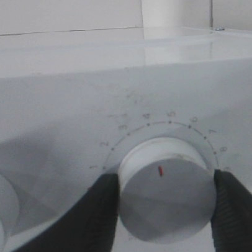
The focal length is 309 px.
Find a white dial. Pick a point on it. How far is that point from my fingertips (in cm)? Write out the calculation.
Where the fingertips would meet: pixel (164, 197), depth ≈ 12.0 cm
White dial: pixel (165, 194), depth ≈ 11.0 cm
Forward = object depth − fingertip depth = 11.0 − 12.0 = -1.0 cm
Right of the fingertips ≈ 0.0 cm
Down from the fingertips ≈ -0.4 cm
Straight-line distance = √(forward² + right² + down²) = √((-1.0)² + 0.0² + (-0.4)²) = 1.1 cm
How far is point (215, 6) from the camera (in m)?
0.355
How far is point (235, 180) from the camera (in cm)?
11.0
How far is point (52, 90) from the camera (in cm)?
11.0
